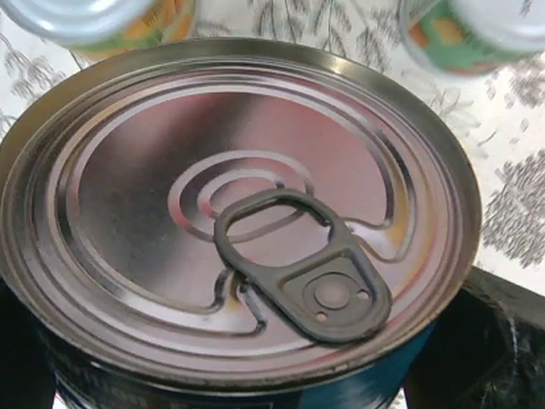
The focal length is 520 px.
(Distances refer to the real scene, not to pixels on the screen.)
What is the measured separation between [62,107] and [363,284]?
0.065 metres

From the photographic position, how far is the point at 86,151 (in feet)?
0.302

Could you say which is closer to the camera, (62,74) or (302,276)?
(302,276)

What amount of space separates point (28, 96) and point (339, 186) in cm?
24.0

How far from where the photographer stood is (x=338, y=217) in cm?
8.5

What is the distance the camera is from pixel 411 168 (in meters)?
0.095

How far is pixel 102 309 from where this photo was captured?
0.074 metres

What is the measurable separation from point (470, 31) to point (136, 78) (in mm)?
160

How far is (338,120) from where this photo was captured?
0.101 m

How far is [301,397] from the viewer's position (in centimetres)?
7.1

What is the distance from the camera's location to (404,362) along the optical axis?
0.267 feet

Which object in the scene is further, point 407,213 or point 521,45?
point 521,45

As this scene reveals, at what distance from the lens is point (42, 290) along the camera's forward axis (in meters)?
0.075

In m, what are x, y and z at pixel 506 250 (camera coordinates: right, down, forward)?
(0.125, 0.024, 0.288)

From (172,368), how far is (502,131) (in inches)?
10.30

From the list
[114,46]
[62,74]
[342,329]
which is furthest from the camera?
[62,74]

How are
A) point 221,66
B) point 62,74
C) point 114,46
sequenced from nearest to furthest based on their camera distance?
point 221,66 < point 114,46 < point 62,74

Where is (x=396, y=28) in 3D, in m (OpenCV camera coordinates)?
(0.067, -0.095, 0.277)

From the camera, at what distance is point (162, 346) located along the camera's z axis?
7.1cm

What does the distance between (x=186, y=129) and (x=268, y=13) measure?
199 millimetres

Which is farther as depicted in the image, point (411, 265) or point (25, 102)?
point (25, 102)

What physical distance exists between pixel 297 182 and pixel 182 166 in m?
0.021

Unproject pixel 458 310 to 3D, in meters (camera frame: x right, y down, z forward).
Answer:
(0.034, 0.019, 0.099)
